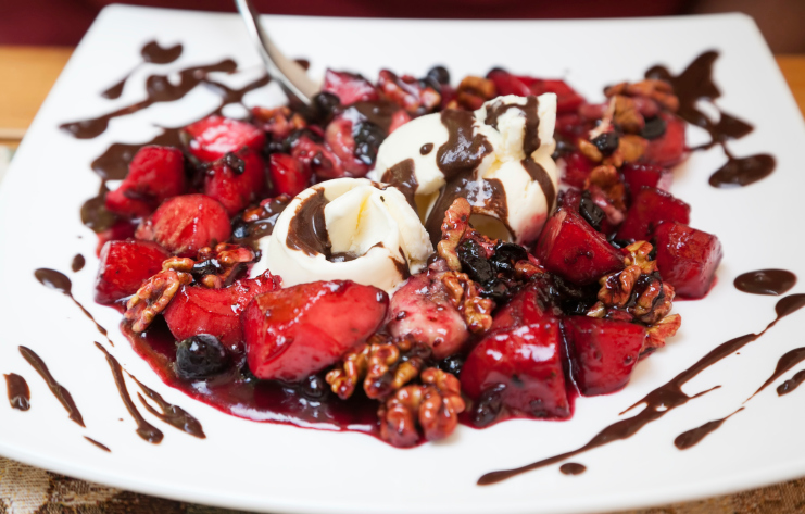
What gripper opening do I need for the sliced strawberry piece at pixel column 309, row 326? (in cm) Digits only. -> 2.0
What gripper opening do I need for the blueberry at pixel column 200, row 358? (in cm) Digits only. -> 1.2
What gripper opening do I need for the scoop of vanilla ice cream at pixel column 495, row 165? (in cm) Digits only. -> 4.7
